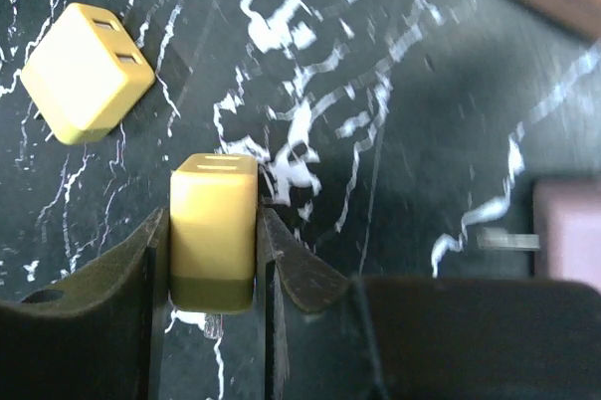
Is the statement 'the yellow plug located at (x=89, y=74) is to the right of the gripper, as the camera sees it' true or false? False
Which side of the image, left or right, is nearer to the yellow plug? Left
